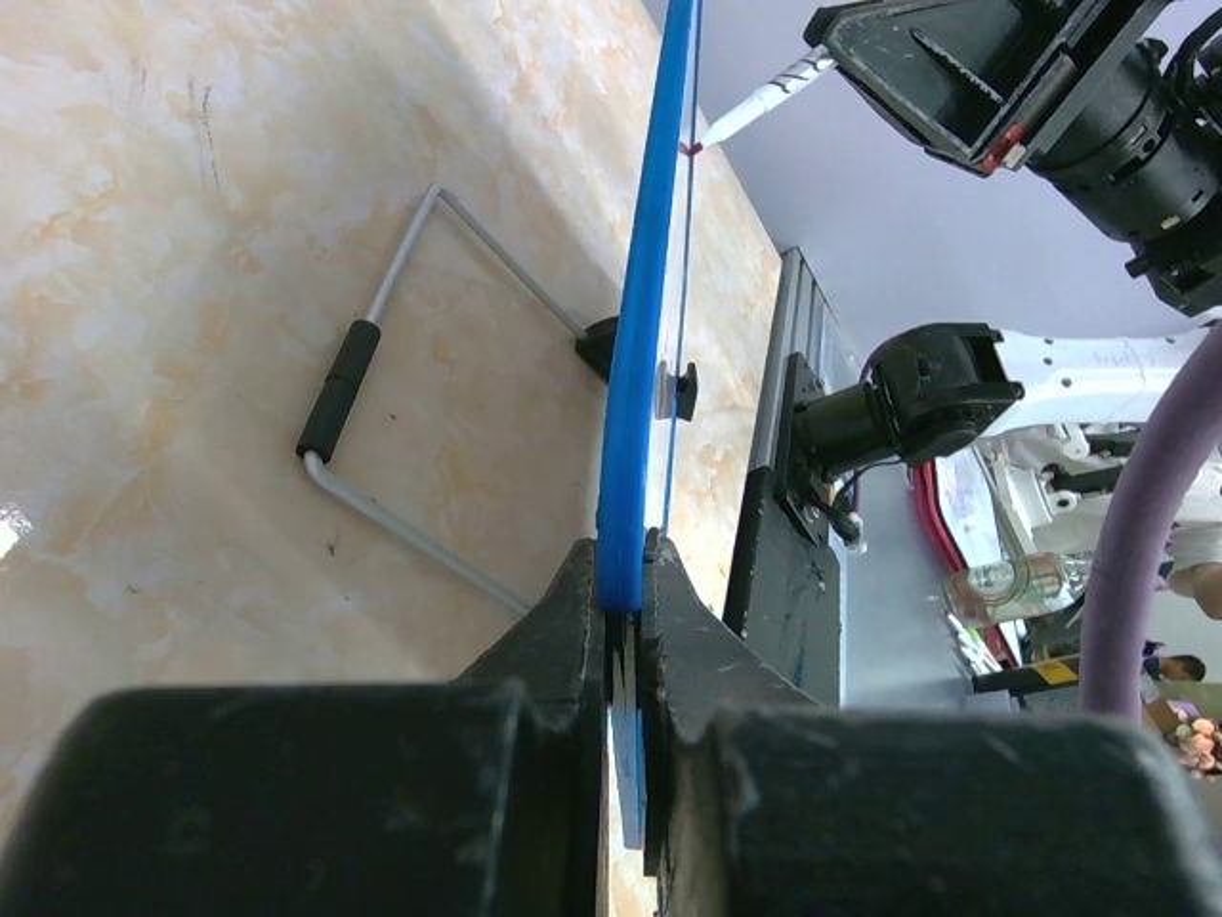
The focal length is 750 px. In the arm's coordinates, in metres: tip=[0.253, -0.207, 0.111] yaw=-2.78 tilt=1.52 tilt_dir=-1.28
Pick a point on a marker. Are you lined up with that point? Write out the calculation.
Marker: at (816, 62)
Where the gripper would land, going straight down: (329, 664)
Offset right in the picture ≈ 0.061 m
Offset up in the picture ≈ 0.231 m
Picture right, in the arm's axes = (cos(yaw), sin(yaw)) = (cos(-2.78), sin(-2.78)) = (-0.935, -0.354)
Picture up, in the arm's axes = (-sin(yaw), cos(yaw)) = (0.354, -0.935)
Move = offset right × picture right + offset up × picture up = 0.061 × (-0.935, -0.354) + 0.231 × (0.354, -0.935) = (0.025, -0.238) m
New position = tip + move = (0.253, -0.207) + (0.025, -0.238) = (0.278, -0.445) m
Length of the move = √(0.025² + (-0.238)²) = 0.239 m
Lined up (within 0.02 m)? 0.239 ≥ 0.02, so no
